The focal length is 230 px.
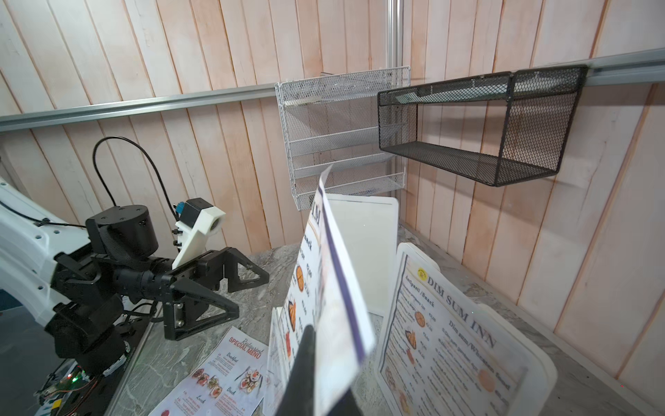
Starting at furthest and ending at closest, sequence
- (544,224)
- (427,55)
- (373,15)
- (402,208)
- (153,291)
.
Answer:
(402,208) → (373,15) → (427,55) → (544,224) → (153,291)

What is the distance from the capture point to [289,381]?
6.8 cm

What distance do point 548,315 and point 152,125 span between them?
94.2 centimetres

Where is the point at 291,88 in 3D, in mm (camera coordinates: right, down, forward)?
(-62, -243, 519)

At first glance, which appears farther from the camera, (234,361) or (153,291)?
(234,361)

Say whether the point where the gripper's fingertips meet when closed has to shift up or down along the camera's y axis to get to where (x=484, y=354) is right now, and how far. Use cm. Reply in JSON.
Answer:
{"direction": "down", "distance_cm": 6.3}

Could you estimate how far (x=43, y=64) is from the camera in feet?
1.674

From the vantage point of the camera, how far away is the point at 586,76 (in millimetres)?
289

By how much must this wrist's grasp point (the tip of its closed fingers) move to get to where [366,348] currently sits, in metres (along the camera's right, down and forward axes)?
(0.012, -0.016, -0.035)

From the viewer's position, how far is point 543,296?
1.389ft

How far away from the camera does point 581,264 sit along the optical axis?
14.47 inches

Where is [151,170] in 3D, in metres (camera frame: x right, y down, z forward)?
(-0.452, -0.087, 0.628)

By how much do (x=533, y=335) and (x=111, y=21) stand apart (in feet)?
3.347

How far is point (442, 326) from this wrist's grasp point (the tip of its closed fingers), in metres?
0.196

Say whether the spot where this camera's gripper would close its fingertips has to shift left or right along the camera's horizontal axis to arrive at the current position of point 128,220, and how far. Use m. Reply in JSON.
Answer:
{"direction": "left", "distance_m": 0.240}

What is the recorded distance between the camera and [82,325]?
35.7 centimetres

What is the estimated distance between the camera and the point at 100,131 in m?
0.575

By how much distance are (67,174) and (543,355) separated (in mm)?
914

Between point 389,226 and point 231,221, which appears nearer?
point 389,226

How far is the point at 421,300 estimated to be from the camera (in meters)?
0.261

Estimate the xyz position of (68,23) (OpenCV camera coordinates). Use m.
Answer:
(-0.542, -0.367, 0.500)

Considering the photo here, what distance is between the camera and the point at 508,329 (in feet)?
0.569

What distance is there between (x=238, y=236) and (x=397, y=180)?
20.29 inches

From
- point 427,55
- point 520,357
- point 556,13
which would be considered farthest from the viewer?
point 427,55

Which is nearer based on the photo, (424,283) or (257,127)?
(424,283)

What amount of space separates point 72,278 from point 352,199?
17.42 inches

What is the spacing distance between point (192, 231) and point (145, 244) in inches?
2.90
